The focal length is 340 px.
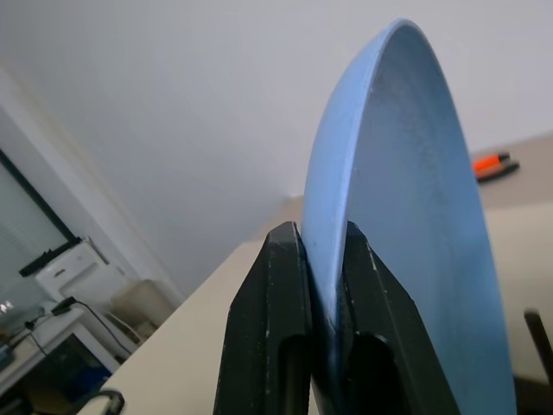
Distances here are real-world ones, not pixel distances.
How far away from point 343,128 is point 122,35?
99.7 cm

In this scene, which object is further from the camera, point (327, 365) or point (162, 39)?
point (162, 39)

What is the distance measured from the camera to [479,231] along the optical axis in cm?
20.8

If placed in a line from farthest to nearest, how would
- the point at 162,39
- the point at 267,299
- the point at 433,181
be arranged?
1. the point at 162,39
2. the point at 433,181
3. the point at 267,299

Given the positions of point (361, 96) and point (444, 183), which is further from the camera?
point (444, 183)

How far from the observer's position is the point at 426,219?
0.186m

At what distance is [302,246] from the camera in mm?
75

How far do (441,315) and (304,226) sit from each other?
149 mm

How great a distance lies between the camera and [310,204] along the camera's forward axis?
79 millimetres

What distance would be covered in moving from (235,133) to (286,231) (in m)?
0.823

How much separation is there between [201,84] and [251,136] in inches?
6.98

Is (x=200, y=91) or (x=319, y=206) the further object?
(x=200, y=91)

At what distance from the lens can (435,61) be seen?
0.153 metres

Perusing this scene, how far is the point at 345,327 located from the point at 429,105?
14.7 cm

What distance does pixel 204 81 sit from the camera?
2.738 feet

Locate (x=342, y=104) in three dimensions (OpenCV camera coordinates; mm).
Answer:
(16, -24, 81)

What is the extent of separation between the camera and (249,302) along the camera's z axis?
64 mm

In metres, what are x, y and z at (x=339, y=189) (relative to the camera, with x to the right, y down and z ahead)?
(0.013, -0.003, 0.069)

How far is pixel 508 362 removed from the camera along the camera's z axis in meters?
0.182

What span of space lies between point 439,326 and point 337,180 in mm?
154

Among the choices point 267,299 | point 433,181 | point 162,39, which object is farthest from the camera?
point 162,39

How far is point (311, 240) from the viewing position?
0.074 metres

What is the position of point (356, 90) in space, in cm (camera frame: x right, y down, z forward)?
(1.9, -2.6, 7.7)
